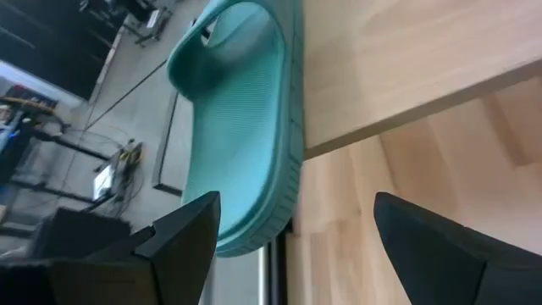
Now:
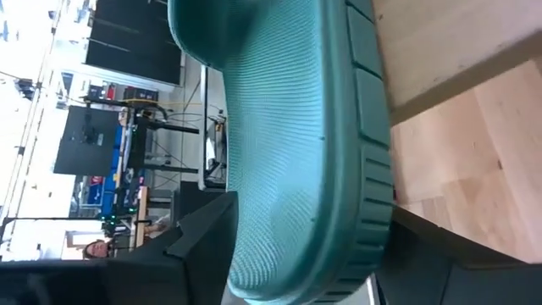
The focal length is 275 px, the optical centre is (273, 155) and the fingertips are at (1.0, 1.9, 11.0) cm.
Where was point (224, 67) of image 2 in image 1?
[196, 102]
